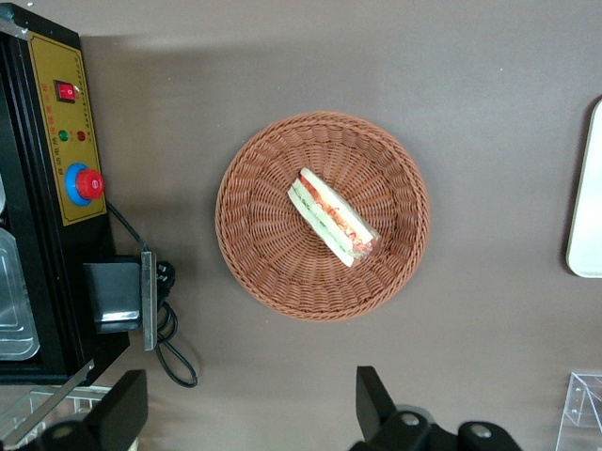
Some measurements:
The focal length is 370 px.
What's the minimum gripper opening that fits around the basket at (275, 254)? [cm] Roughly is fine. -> 29 cm
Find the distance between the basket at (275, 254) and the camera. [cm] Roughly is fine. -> 56 cm
